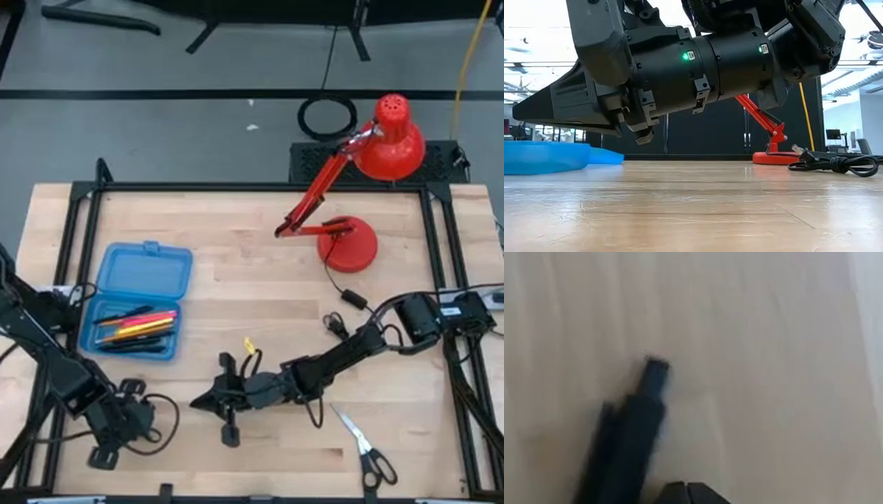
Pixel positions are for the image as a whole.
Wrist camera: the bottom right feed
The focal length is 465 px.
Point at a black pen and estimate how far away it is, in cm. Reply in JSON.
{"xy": [611, 464], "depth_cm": 8.9}
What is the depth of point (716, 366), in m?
0.102
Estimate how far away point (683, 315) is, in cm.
9.9
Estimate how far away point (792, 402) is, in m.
0.107
